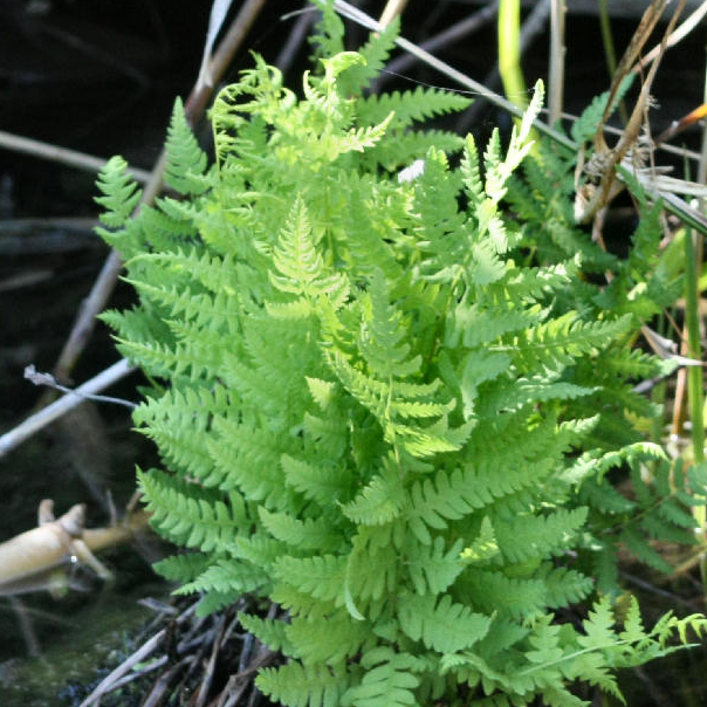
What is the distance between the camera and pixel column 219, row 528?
1.59 meters

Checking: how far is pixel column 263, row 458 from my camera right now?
1.55 meters

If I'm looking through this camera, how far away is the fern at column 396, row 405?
1.48 meters

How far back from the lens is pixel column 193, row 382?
1.63 meters

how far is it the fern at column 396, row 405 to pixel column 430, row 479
0.09 meters

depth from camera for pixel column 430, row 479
1.55 meters

